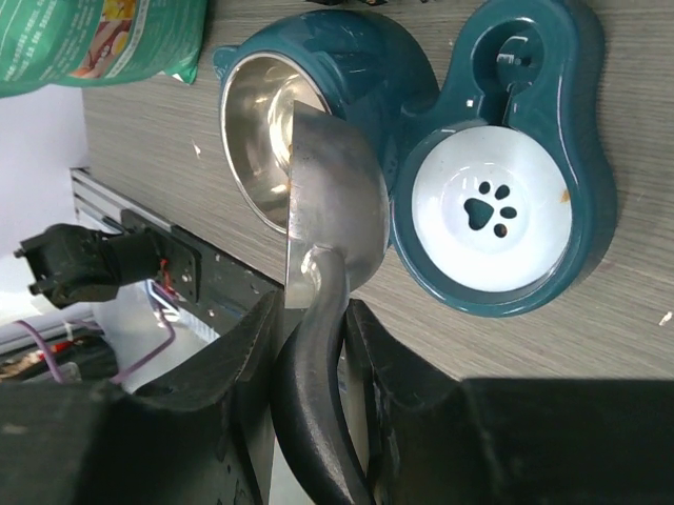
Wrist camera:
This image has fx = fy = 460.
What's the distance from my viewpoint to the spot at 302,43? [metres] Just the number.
0.253
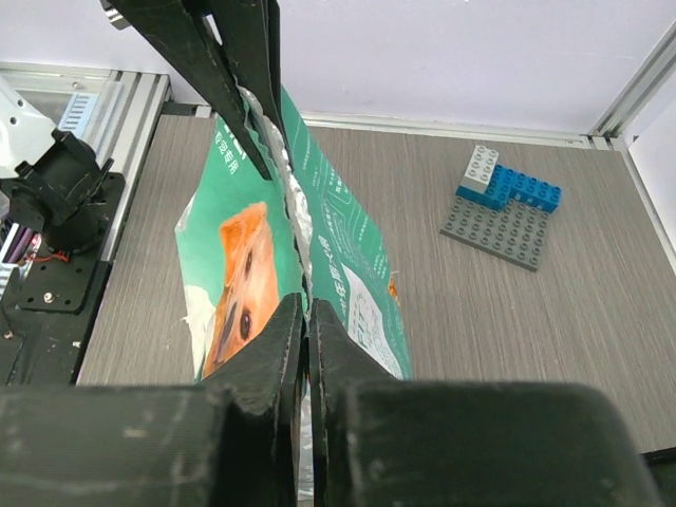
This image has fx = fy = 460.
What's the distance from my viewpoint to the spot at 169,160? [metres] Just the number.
0.616
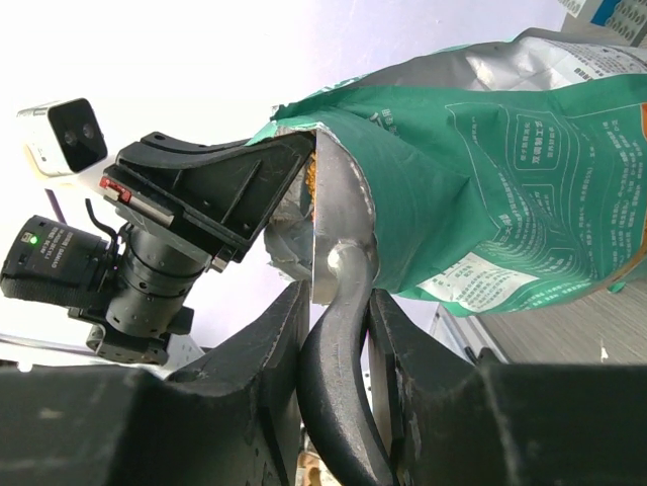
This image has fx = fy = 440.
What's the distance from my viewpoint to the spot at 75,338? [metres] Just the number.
0.839
